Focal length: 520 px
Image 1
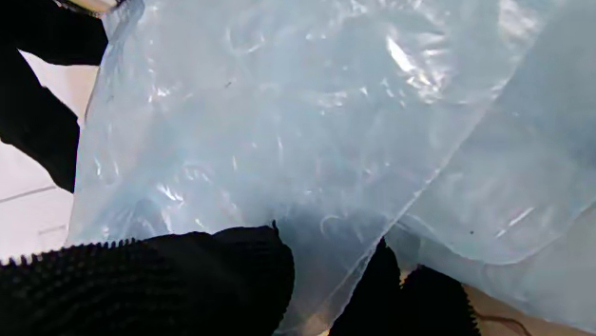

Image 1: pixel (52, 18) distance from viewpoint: 14.8 centimetres
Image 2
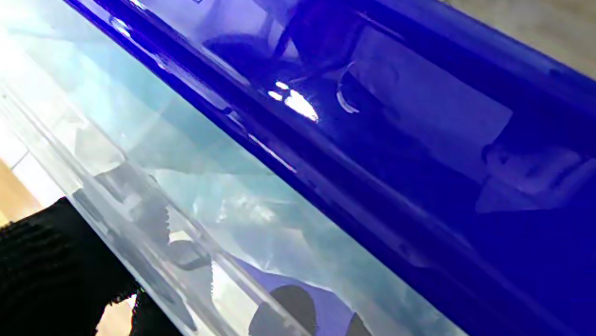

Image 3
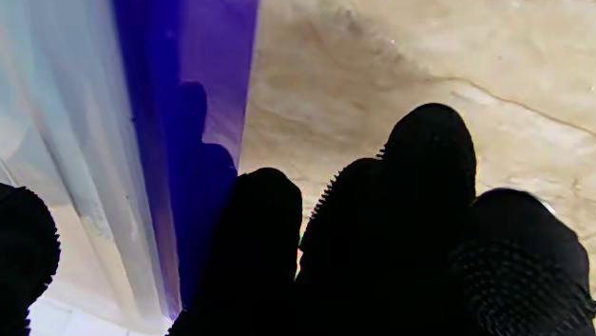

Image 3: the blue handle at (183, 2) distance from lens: 15.4 centimetres
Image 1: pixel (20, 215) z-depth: 52.5 centimetres
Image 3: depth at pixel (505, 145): 16.2 centimetres
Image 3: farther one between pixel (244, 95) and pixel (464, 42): Pixel (244, 95)
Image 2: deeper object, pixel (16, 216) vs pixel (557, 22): Pixel (16, 216)
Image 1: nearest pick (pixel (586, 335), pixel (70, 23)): Pixel (586, 335)
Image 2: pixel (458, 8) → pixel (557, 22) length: 1.6 centimetres
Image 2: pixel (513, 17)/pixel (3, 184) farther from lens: Pixel (3, 184)
